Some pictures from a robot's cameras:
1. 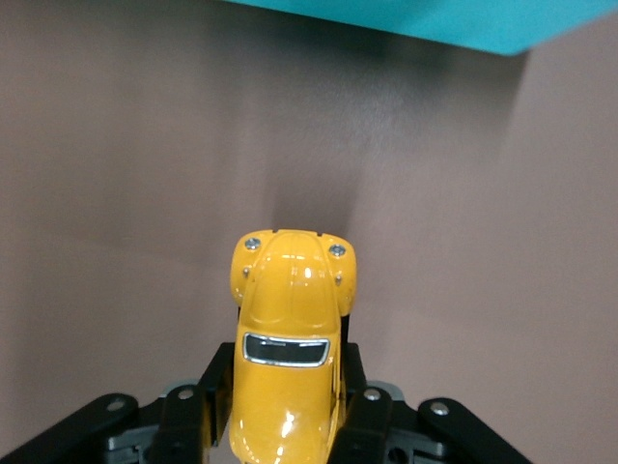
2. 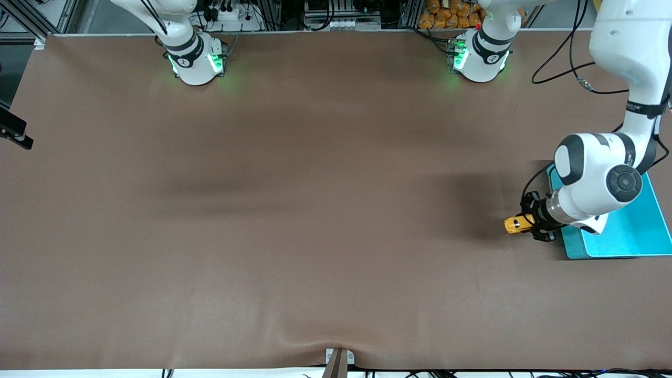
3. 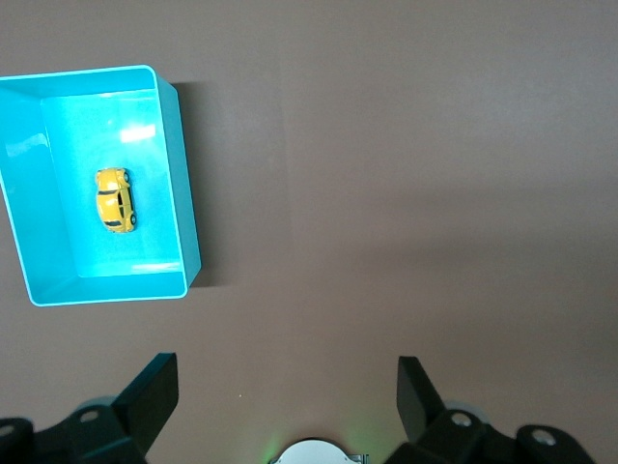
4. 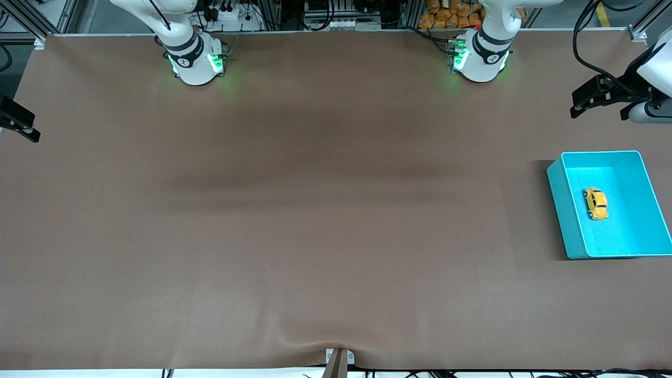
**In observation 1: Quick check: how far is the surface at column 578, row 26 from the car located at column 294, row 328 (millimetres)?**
237

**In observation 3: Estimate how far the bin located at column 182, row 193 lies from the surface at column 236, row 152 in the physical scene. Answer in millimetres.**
107

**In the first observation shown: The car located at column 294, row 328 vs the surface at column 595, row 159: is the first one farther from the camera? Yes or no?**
no

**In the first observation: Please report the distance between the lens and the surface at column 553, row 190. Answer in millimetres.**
228

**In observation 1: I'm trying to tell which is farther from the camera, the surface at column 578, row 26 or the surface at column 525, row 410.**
surface at column 525, row 410

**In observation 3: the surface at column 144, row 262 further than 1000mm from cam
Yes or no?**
no

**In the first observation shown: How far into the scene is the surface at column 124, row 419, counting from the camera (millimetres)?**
104

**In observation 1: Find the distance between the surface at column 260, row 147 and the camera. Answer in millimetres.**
234

